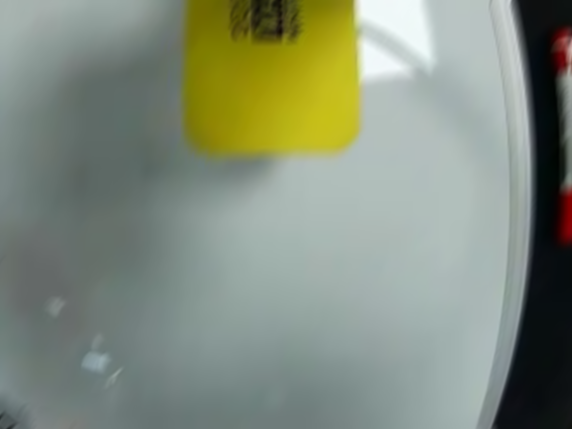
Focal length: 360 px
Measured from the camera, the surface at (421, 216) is 7.4 inches away.
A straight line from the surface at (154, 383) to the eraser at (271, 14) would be 8.7 inches long.
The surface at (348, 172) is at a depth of 7.1 inches.
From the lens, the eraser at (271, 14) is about 3.4 inches away.
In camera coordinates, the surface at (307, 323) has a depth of 7.9 inches.
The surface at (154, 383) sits 8.2 inches from the camera.
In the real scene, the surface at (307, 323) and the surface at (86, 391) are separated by 6.5 inches, point to point.
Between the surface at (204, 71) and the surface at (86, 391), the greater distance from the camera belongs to the surface at (86, 391).
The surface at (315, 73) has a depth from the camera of 3.4 inches.
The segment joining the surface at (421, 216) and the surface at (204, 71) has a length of 5.7 inches.
